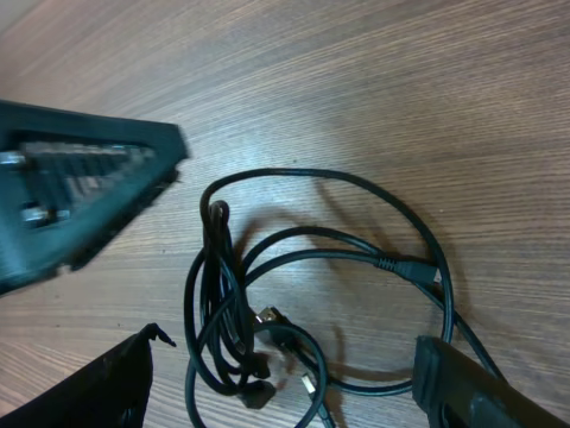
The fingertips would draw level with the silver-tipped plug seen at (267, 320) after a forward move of 7 in.
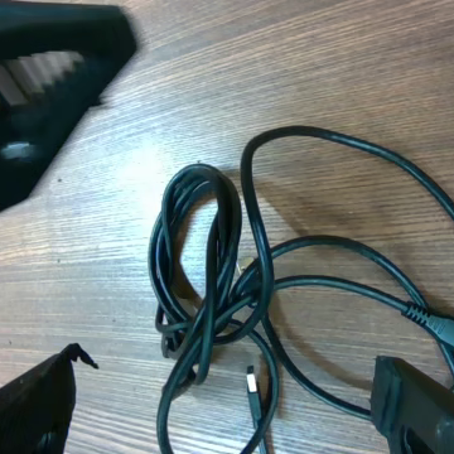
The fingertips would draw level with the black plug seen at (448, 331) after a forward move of 4 in.
